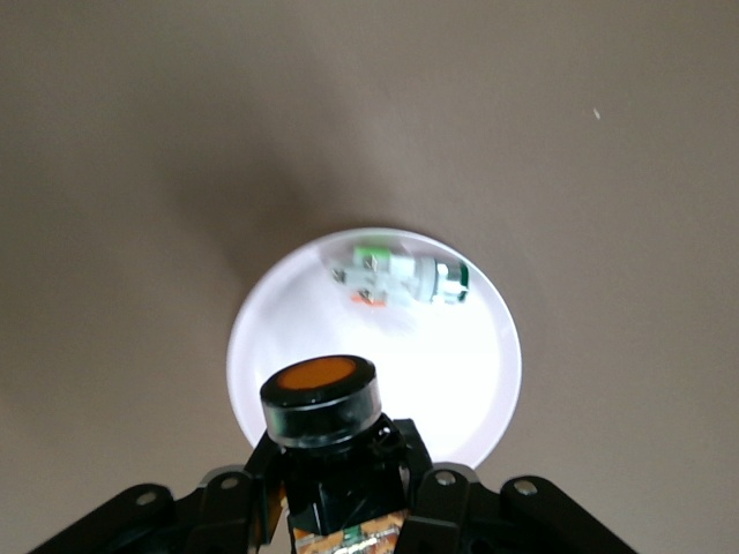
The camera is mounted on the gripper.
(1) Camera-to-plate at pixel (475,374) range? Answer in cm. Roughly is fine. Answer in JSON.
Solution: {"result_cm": 30}
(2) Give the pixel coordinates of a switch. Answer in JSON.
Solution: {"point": [320, 398]}
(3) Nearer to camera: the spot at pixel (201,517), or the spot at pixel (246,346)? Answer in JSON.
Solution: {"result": "spot at pixel (201,517)"}
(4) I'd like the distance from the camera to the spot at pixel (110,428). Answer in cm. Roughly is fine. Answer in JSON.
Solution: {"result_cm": 30}
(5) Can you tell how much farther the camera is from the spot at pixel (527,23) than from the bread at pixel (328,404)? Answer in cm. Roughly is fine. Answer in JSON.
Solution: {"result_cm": null}
